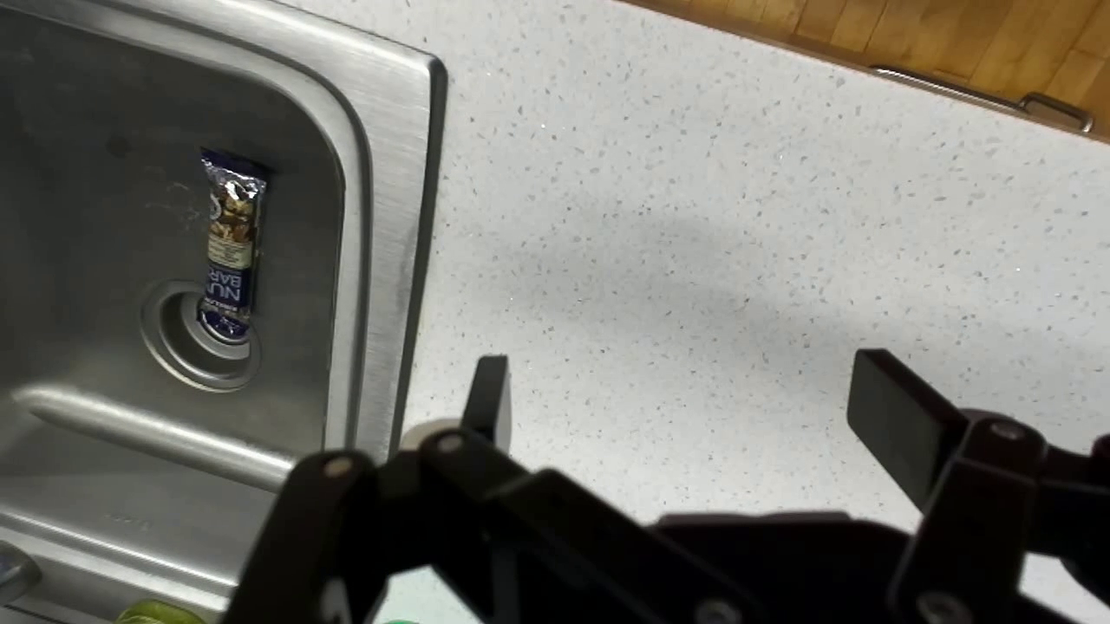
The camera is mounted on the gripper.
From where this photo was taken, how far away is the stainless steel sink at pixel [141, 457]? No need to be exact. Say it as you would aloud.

five hundred ninety-six millimetres

